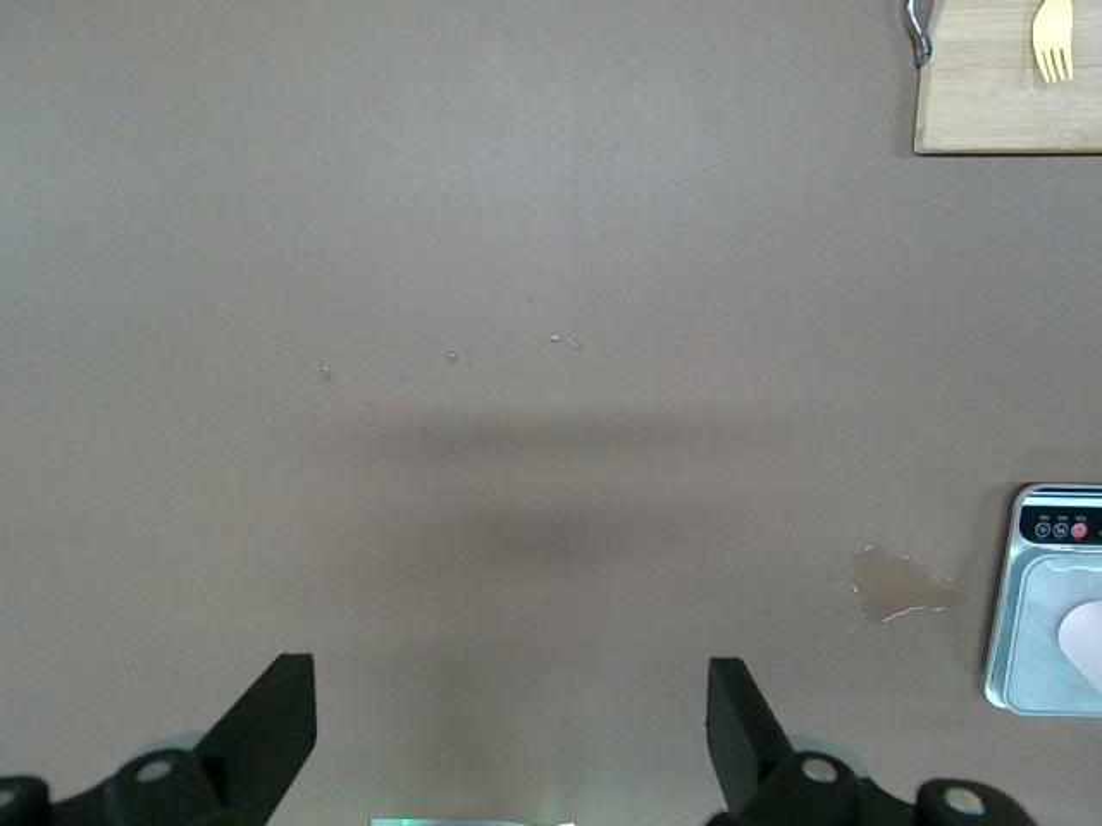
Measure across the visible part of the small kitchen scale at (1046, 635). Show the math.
Real size: about 19.7 cm
Edges: (1043, 486), (1043, 715)
Apparent size = 715 - 486 = 229 px
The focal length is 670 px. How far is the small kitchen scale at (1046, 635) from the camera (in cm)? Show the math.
Distance from the camera = focal length * real size / apparent size = 670 * 19.7 / 229 = 57.6 cm
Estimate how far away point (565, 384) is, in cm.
53.8
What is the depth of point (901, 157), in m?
0.49
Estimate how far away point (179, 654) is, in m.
0.60
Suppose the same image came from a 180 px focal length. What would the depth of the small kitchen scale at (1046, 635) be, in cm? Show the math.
Distance from the camera = focal length * real size / apparent size = 180 * 19.7 / 229 = 15.5 cm
